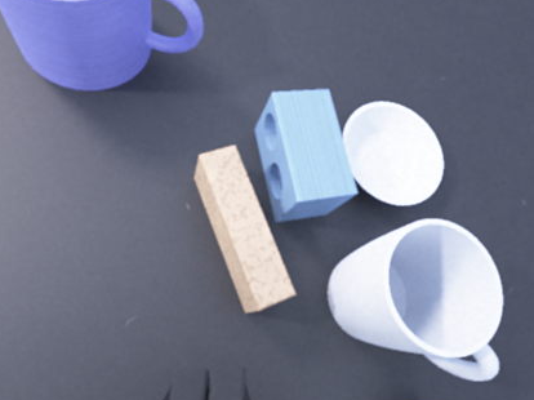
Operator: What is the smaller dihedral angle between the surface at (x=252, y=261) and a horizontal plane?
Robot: Roughly 0°
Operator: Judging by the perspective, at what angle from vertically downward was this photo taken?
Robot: Roughly 23°
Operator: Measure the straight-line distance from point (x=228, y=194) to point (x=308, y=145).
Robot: Roughly 0.060 meters
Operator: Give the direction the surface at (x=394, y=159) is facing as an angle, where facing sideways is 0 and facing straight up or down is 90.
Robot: Roughly 90°
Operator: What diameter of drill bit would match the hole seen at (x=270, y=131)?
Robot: Roughly 0.025 meters
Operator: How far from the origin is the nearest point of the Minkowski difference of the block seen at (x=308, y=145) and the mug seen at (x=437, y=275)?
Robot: Roughly 0.030 meters
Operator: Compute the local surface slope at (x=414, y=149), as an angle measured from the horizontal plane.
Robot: Roughly 49°
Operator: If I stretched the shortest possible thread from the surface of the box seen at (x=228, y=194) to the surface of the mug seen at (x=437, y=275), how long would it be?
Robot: Roughly 0.033 meters
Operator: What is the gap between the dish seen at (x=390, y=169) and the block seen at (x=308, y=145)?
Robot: Roughly 0.016 meters
